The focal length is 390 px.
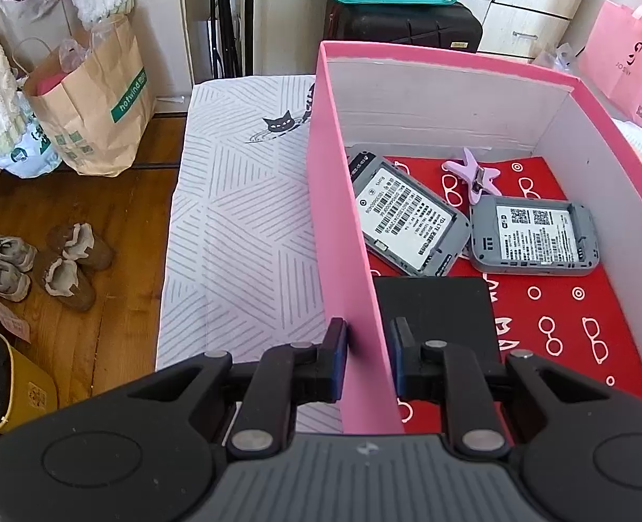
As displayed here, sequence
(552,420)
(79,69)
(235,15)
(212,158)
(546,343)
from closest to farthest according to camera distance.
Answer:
(552,420), (546,343), (212,158), (79,69), (235,15)

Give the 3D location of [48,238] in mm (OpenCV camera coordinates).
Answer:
(-786, -49, 935)

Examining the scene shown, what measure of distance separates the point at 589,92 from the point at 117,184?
119.9 centimetres

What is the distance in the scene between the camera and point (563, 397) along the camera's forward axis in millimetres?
72

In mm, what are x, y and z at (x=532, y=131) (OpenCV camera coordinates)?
(177, -109, 286)

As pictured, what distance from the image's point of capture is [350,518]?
0.046m

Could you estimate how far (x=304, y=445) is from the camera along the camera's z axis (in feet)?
0.201

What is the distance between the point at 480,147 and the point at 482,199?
5.9 cm

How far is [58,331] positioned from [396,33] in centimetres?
109.1

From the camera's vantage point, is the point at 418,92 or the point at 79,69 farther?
the point at 79,69

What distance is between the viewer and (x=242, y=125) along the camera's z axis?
317mm

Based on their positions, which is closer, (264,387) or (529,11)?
(264,387)

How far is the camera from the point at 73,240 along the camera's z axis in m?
0.922

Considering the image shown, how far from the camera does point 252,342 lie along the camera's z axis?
22.6cm

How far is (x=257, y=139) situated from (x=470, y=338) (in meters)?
0.221

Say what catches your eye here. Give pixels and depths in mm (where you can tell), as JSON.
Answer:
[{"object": "lilac clip", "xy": [472, 177], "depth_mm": 274}, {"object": "pink cardboard box", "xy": [339, 235]}]

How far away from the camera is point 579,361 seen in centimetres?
21.0

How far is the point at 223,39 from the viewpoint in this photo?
1.091 metres
